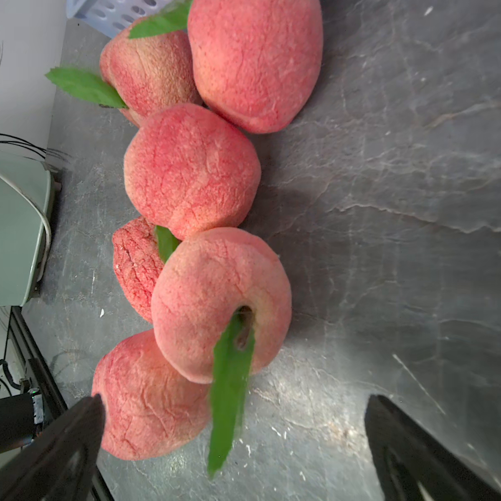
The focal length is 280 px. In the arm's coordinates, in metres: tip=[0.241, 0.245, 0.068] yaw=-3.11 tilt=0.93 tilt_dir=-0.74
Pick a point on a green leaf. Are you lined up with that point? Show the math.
Green leaf: pixel (228, 390)
Spot straight below the gripper: (321, 372)
Error right in the image ≈ -0.008 m
Error up in the image ≈ 0.002 m
Image right, in the arm's axes = (cos(yaw), sin(yaw)) = (cos(-3.11), sin(-3.11)) = (-1.000, -0.032)
Image up, in the arm's axes = (-sin(yaw), cos(yaw)) = (0.032, -1.000)
Move = error right × image right + error up × image up = -0.008 × (-1.000, -0.032) + 0.002 × (0.032, -1.000) = (0.008, -0.002) m
Target = tip + move = (0.241, 0.245) + (0.008, -0.002) = (0.249, 0.243) m
Length of the move = √(0.008² + (-0.002)²) = 0.008 m
Lined up (within 0.02 m)? 0.008 < 0.02, so yes
